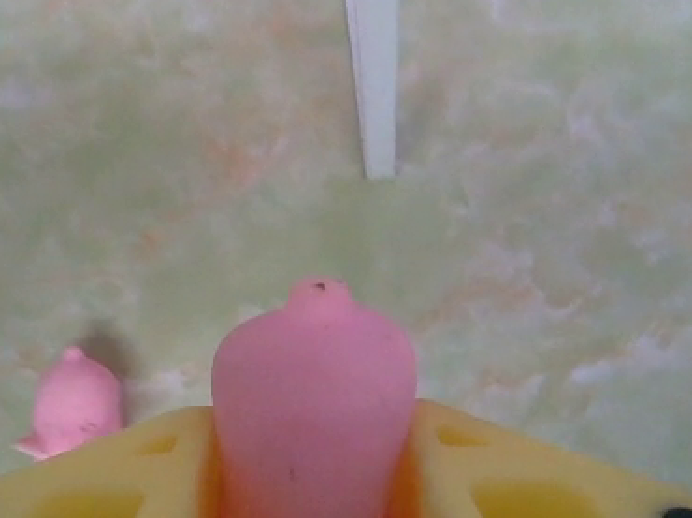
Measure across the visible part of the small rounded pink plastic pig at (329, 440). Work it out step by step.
Real size ≈ 2.0 cm
Opposite edges: (217, 436), (404, 443)
Size in the image = √((404 - 217)² + (443 - 436)²) = 187 px
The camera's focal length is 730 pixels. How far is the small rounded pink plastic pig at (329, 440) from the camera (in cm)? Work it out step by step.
Depth = focal length × real size / size in the image = 730 × 2.0 / 187 = 7.8 cm
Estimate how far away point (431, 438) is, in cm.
7.7
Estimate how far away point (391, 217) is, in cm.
29.7
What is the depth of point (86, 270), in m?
0.301
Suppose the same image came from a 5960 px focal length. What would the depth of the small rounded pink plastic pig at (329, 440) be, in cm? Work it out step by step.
Depth = focal length × real size / size in the image = 5960 × 2.0 / 187 = 63.7 cm
